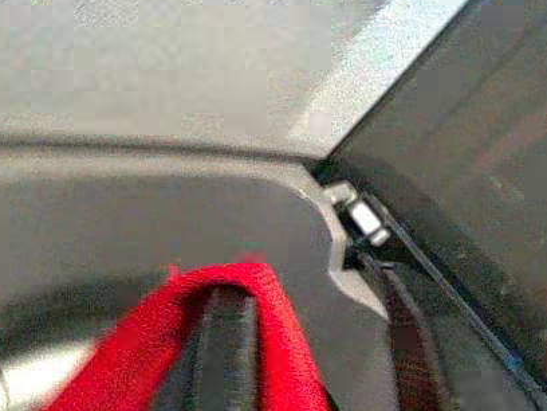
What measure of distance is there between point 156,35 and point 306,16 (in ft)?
0.417

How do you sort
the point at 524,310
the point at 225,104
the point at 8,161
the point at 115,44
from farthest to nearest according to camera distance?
the point at 225,104, the point at 115,44, the point at 524,310, the point at 8,161

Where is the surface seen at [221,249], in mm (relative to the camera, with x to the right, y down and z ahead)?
(-27, 23, 282)

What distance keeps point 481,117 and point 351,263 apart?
104mm

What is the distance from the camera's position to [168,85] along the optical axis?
0.407 m

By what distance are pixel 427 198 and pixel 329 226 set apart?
6.3 cm

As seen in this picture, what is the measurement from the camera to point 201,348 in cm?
8.4

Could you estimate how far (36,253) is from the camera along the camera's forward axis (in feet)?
0.722

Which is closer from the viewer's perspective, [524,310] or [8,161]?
[8,161]

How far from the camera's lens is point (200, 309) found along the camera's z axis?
0.329ft

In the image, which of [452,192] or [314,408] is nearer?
[314,408]

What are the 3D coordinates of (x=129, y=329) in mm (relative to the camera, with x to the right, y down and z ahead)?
(-26, 23, 99)

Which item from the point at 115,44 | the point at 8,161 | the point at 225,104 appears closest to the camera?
the point at 8,161

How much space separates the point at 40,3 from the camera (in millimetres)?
323

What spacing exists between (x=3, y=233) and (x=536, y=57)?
0.850ft

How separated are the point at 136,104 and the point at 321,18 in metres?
0.166

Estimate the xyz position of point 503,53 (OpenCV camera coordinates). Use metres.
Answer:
(0.119, -0.079, 0.283)

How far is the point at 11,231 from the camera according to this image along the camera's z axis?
206 mm

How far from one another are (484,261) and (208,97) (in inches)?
9.77

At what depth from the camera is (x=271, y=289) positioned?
101 millimetres

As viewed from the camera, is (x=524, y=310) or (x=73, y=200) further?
(x=524, y=310)

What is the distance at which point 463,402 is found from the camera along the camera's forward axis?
7.1cm

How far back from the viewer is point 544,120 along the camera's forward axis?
272 millimetres
